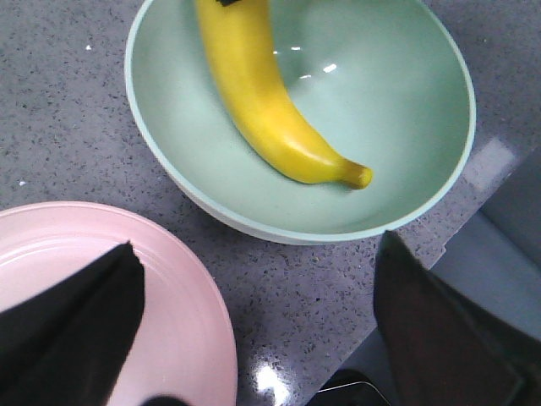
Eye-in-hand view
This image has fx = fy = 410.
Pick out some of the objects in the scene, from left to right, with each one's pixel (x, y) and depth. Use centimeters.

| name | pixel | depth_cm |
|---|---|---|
| pink plate | [183, 348] | 24.6 |
| yellow banana | [237, 36] | 23.8 |
| light green bowl | [384, 82] | 29.5 |

